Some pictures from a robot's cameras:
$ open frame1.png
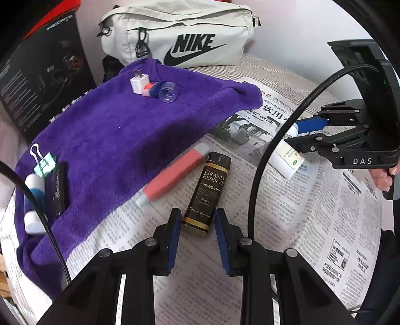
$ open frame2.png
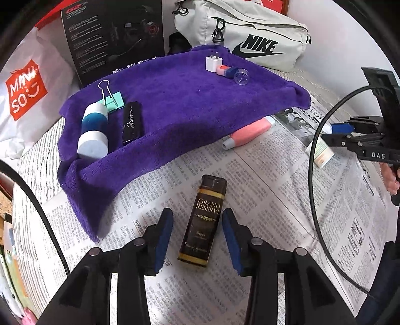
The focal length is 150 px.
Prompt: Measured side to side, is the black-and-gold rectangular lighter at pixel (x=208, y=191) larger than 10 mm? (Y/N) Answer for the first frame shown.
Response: Y.

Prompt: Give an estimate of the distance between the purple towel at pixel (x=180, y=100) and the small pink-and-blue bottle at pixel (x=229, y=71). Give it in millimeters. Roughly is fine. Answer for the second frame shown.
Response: 113 mm.

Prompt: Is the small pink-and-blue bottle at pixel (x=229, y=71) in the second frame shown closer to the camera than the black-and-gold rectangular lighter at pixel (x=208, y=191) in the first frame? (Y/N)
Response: N.

